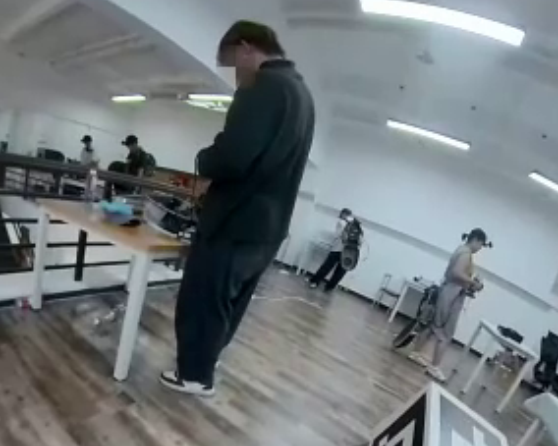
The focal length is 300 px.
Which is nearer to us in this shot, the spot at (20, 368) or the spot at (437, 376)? spot at (20, 368)
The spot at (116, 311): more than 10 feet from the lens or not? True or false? False
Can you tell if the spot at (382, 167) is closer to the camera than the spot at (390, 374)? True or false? False
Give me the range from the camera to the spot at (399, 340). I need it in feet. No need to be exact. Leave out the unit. 12
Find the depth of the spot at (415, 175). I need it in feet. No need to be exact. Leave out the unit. 19
